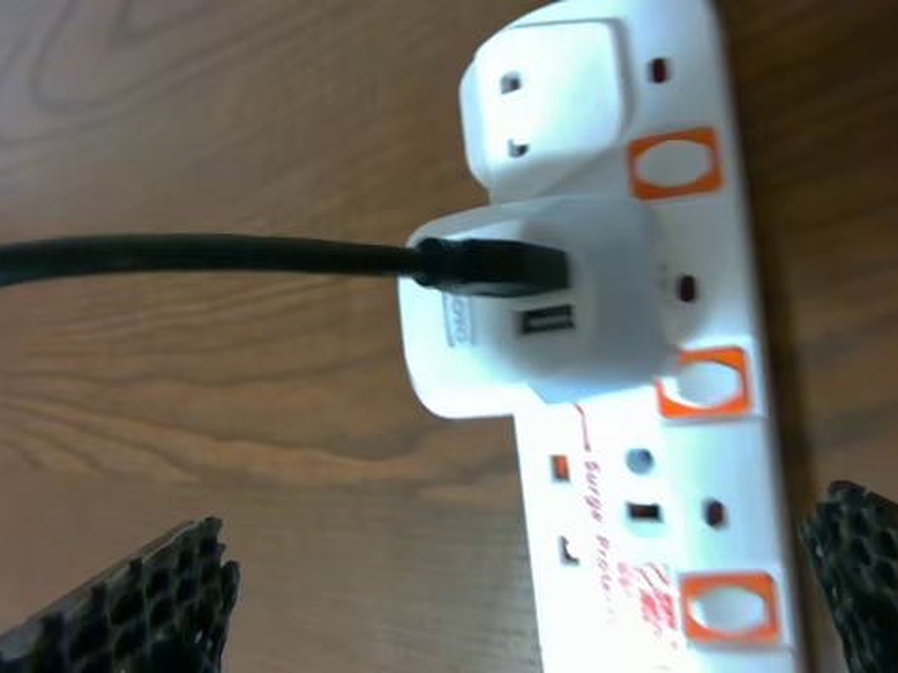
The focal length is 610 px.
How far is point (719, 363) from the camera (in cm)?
14.3
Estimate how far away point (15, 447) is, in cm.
41.0
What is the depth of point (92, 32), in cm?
34.2
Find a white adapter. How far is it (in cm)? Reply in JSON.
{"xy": [623, 374], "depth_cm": 12.5}
